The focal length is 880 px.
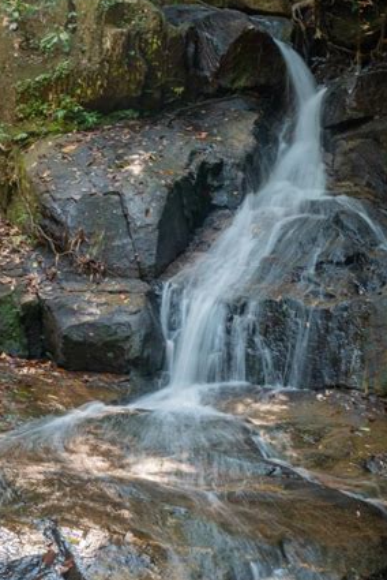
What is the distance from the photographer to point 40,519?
5198 mm

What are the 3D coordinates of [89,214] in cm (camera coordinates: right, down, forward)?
(-117, -84, 994)

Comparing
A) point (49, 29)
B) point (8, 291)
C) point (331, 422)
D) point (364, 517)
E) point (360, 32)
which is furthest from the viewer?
point (360, 32)

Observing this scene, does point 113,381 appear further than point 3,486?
Yes

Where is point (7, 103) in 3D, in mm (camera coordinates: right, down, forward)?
(-2347, -2360, 11171)

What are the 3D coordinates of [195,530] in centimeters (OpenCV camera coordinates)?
(1, 145, 538)

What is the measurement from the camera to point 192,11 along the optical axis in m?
12.7

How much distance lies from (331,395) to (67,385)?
101 inches

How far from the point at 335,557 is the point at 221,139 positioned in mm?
6992

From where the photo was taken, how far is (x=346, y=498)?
6061 millimetres

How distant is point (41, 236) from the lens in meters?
10.0

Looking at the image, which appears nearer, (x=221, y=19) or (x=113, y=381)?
(x=113, y=381)

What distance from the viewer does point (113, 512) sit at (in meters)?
5.45

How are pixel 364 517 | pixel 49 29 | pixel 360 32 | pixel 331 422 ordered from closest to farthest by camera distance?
pixel 364 517, pixel 331 422, pixel 49 29, pixel 360 32

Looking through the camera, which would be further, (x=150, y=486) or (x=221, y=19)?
(x=221, y=19)

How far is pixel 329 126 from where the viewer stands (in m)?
12.6

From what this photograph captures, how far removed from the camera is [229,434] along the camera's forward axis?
23.9ft

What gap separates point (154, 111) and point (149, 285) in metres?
3.09

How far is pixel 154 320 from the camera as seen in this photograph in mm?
9236

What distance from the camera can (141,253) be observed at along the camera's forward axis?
9804 millimetres

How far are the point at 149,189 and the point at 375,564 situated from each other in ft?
19.1

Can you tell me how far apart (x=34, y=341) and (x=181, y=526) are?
437 cm

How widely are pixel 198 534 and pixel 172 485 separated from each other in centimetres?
89
